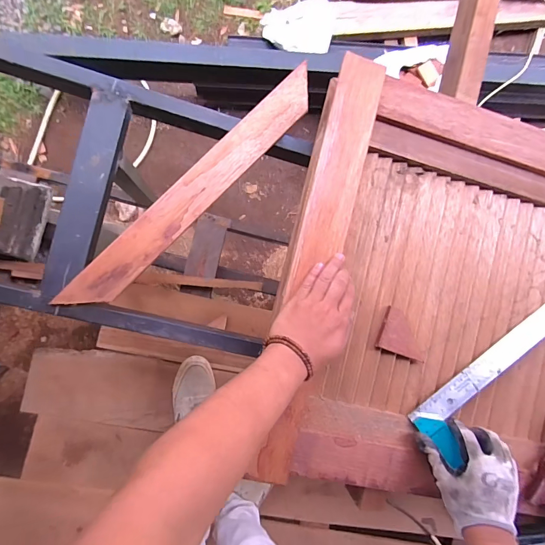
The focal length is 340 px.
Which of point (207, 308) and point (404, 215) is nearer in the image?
point (404, 215)

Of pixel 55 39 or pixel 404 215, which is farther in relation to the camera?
pixel 55 39

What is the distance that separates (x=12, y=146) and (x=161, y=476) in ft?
5.938

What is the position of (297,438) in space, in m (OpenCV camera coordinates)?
(0.035, 0.230, 0.476)

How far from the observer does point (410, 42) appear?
1566 millimetres

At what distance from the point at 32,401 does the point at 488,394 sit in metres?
1.036

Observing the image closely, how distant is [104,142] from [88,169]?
0.052 metres

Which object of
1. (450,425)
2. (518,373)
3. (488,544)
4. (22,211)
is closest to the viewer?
(488,544)

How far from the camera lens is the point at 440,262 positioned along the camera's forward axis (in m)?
0.543

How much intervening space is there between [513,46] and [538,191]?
5.127 feet

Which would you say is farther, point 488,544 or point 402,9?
point 402,9

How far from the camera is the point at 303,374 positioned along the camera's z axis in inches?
16.35

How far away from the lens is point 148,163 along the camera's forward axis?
1604 mm

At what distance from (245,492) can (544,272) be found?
84.1cm

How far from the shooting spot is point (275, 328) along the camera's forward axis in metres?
0.447

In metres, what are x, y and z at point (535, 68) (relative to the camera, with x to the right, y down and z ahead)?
(1.095, -0.852, 1.436)

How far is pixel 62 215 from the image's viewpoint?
55.2 centimetres

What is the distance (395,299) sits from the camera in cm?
52.9

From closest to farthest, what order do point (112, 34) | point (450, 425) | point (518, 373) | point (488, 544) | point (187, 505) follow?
point (187, 505)
point (488, 544)
point (450, 425)
point (518, 373)
point (112, 34)

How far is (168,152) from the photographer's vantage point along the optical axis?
1.639m

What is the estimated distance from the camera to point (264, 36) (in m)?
1.502

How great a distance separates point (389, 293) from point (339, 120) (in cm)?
26.2

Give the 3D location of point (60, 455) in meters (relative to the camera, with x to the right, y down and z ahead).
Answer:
(-0.548, 0.471, 0.889)
